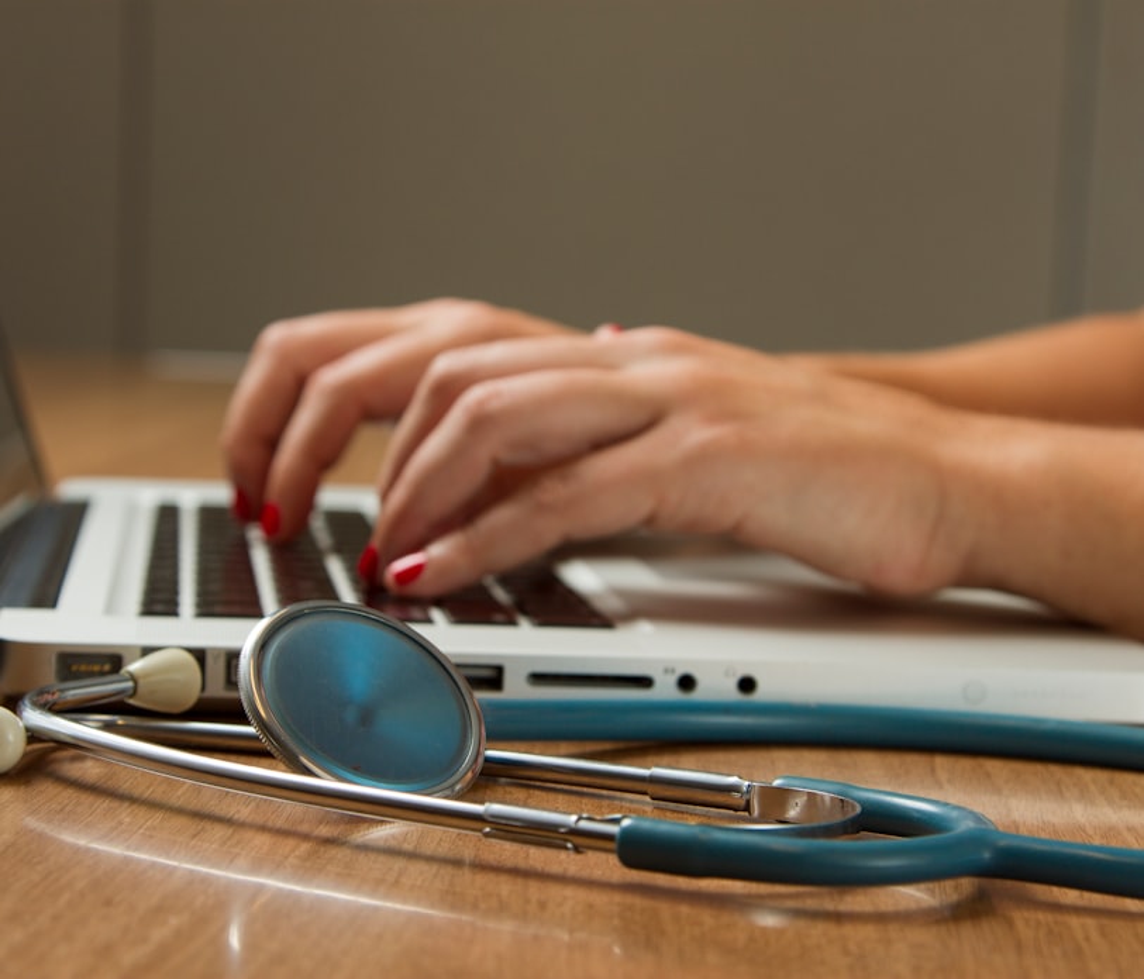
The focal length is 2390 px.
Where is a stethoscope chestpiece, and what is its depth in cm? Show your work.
Pixel: (359, 700)
Edges: (244, 647), (481, 757)
Span in pixels = √((481 - 244)² + (757 - 647)²) = 261 px
Actual span ≈ 4.4 cm
Distance from the camera = focal length · actual span / span in pixels = 2390 · 4.4 / 261 = 40.3 cm
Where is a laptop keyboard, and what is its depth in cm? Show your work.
Pixel: (314, 576)
Edges: (150, 555), (610, 623)
Span in pixels = √((610 - 150)² + (623 - 555)²) = 465 px
Actual span ≈ 10.7 cm
Distance from the camera = focal length · actual span / span in pixels = 2390 · 10.7 / 465 = 55.0 cm
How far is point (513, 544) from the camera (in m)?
0.534
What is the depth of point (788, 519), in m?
0.535
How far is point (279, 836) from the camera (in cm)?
38.7
